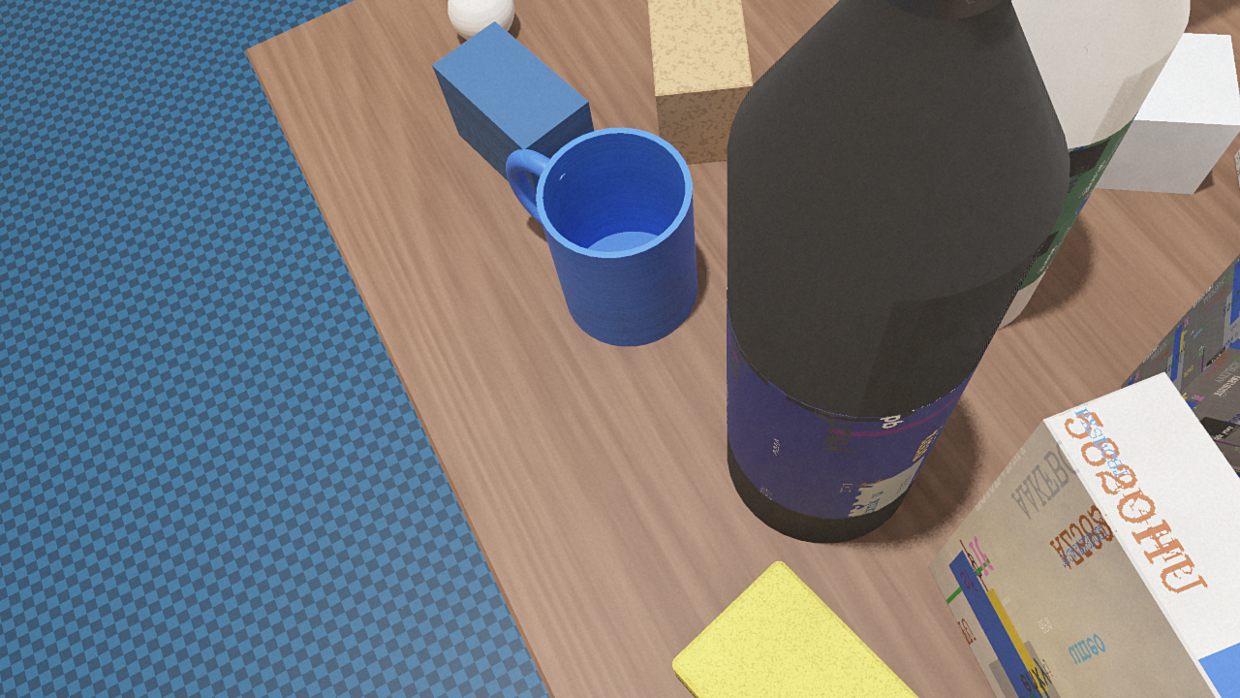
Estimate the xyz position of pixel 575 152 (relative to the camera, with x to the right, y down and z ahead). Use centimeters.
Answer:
(-2.1, -9.2, 45.4)

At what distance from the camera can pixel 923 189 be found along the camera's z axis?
0.22m

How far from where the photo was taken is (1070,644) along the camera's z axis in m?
0.32

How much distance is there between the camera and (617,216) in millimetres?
511

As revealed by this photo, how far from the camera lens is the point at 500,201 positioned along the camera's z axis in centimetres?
54.7

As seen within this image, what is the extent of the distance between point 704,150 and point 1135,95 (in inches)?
9.53

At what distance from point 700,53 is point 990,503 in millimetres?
277

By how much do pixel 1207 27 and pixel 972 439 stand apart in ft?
0.97

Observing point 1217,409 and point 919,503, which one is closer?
point 1217,409

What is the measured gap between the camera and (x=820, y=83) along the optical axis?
0.22 m

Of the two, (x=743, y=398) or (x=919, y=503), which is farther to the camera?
(x=919, y=503)

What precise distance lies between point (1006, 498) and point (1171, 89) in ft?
0.87

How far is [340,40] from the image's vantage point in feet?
2.01

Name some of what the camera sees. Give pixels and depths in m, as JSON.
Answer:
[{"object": "block", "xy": [509, 99], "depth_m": 0.503}]

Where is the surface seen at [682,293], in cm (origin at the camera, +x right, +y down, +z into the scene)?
(3.1, -2.7, 47.6)

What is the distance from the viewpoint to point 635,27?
594mm

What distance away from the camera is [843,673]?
1.296ft

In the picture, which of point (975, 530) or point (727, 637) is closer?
point (975, 530)
